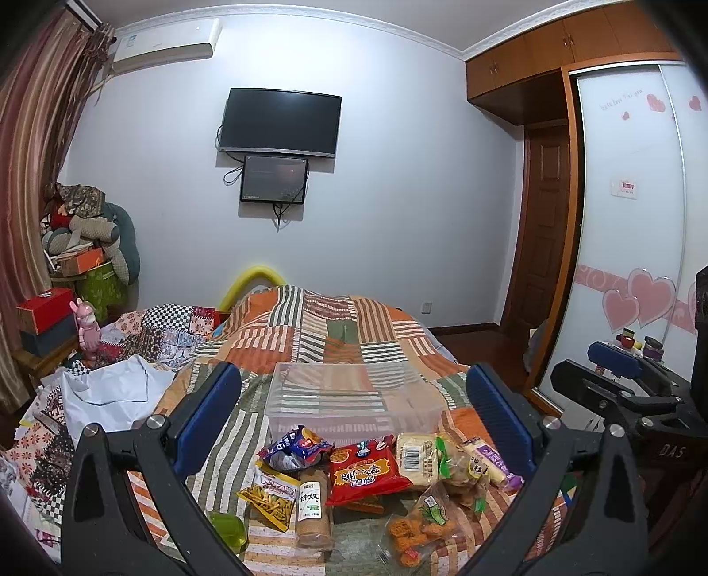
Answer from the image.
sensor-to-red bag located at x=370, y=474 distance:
0.25 meters
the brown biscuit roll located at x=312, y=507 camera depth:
0.21 meters
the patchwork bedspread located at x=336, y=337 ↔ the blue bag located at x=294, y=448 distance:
0.55 meters
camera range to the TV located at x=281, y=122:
1.39 meters
